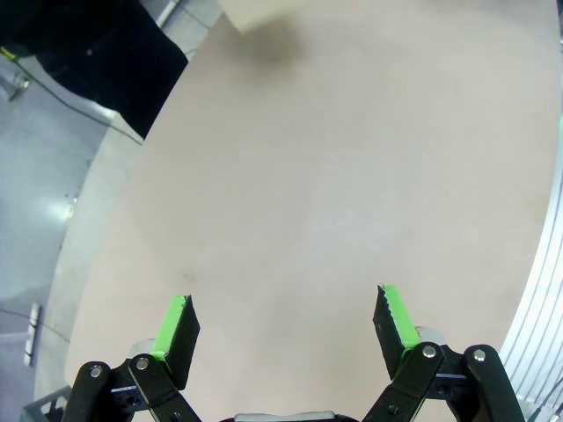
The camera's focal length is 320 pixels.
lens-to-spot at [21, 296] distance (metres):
1.60
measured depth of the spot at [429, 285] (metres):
0.36
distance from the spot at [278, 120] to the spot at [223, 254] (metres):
0.20
